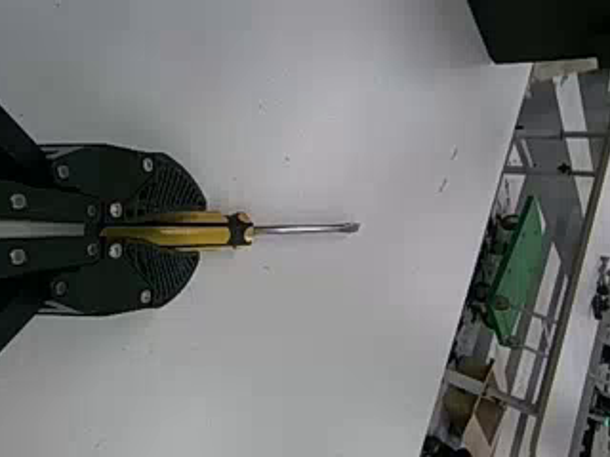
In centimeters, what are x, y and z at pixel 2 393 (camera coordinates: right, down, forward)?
(-11.3, 6.2, 16.1)

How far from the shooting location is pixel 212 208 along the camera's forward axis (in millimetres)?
214

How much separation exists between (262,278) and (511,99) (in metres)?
0.383

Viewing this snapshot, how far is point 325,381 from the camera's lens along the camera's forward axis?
29.6 cm

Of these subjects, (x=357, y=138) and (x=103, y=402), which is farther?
(x=357, y=138)

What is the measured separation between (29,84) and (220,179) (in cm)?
8.7

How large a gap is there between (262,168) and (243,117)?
3.0 centimetres

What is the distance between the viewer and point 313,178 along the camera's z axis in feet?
0.859

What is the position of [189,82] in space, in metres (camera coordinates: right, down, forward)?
(-0.054, -0.068, 0.196)

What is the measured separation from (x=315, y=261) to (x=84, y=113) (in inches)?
6.18

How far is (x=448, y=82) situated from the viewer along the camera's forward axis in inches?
14.22

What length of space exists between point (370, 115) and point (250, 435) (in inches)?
8.85

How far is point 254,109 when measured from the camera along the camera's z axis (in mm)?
223

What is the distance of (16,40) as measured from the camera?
14.9 centimetres

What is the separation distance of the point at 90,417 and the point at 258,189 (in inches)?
5.25

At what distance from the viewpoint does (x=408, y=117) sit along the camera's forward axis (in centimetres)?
32.5

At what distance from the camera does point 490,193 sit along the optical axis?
45.4 centimetres

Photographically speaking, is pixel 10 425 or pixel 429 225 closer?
pixel 10 425

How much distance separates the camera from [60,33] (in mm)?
157

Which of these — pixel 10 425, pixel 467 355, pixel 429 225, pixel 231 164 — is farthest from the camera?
pixel 467 355

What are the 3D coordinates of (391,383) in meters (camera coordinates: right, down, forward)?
(0.077, 0.137, 0.361)

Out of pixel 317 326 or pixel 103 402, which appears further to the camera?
pixel 317 326

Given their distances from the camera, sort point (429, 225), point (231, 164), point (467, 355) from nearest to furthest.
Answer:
point (231, 164), point (429, 225), point (467, 355)
